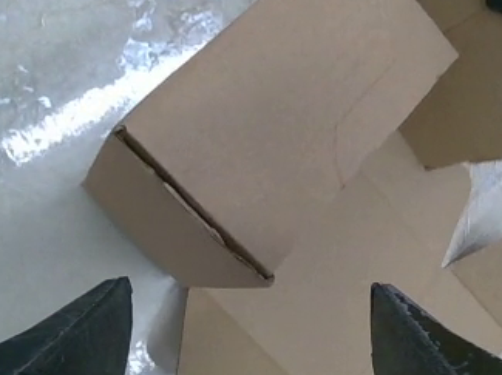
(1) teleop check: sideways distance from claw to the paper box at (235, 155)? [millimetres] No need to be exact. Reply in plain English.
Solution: With respect to the gripper tips, the lateral displacement of the paper box at (235, 155) is 5 mm left.
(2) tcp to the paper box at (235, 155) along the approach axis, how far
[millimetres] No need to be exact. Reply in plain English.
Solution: The approach-axis offset between the TCP and the paper box at (235, 155) is 44 mm.
